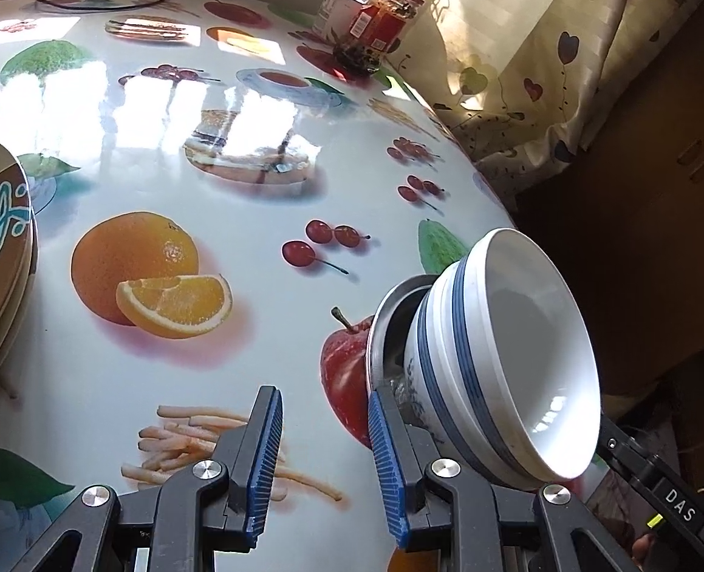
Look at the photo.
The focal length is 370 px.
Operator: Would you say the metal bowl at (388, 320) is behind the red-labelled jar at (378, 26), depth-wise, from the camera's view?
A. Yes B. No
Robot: B. No
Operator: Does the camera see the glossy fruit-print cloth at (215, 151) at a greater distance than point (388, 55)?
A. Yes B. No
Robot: B. No
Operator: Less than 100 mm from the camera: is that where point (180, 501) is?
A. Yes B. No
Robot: A. Yes
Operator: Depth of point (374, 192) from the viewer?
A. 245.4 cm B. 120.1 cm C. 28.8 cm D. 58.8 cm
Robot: C. 28.8 cm
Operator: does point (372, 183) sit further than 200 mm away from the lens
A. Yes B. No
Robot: A. Yes
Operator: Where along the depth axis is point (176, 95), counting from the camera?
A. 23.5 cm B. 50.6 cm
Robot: A. 23.5 cm
